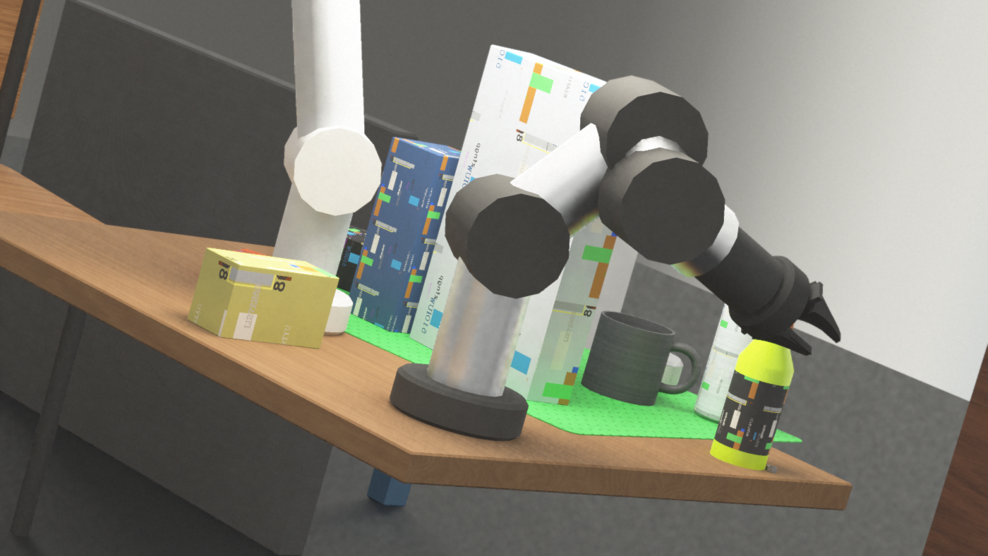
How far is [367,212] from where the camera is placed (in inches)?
176.21

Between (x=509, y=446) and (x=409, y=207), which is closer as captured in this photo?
(x=509, y=446)

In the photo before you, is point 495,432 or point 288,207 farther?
point 288,207

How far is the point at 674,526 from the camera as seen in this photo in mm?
5542

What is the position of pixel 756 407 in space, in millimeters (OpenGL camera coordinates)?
(254, -125, -2884)

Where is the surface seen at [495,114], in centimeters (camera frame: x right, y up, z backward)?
(0.1, 16.5, -300.8)

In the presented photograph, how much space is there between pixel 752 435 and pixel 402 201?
45.6cm

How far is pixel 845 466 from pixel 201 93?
235.8 cm

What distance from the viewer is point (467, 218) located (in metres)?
2.667

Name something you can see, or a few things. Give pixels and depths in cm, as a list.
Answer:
- mug [634, 360]: 304.8 cm

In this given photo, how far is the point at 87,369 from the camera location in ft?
16.167

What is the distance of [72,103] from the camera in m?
5.025

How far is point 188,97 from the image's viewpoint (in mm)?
4805

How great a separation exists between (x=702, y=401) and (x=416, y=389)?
49.7 cm

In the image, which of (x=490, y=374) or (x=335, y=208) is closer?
(x=490, y=374)

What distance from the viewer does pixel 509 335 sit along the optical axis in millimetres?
2692

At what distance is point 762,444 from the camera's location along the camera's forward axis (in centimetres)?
289.4

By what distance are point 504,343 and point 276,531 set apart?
1.921m
